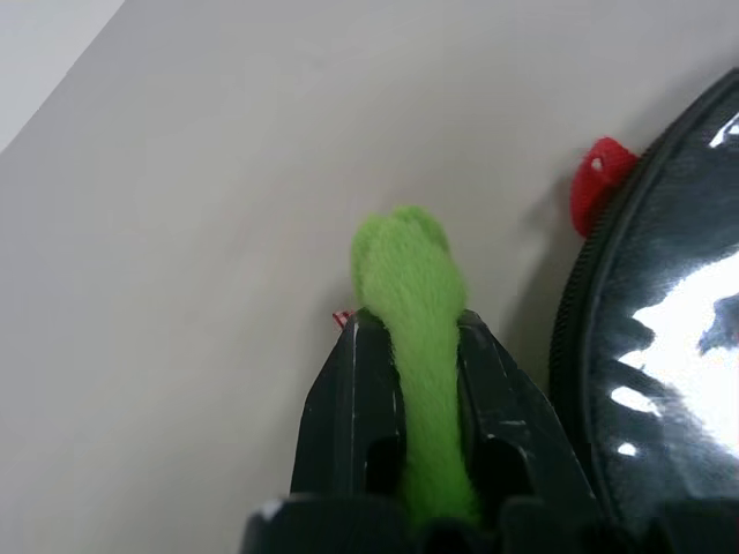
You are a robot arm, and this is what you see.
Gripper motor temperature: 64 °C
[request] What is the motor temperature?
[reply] 64 °C
[request] what is distance of the small green fuzzy tag seen at (413, 345) to the camera
Give it in mm.
[reply] 73 millimetres
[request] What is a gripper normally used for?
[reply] It is used to grasp and hold objects.
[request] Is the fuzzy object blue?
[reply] No, it's green.
[request] What's the range from the camera to the spot at (308, 434)? Give it in mm.
[reply] 63 millimetres
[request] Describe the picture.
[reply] A black gripper is around a fuzzy green object above a pale surface, next to a shiny black item with a red fabric tab on its edge.
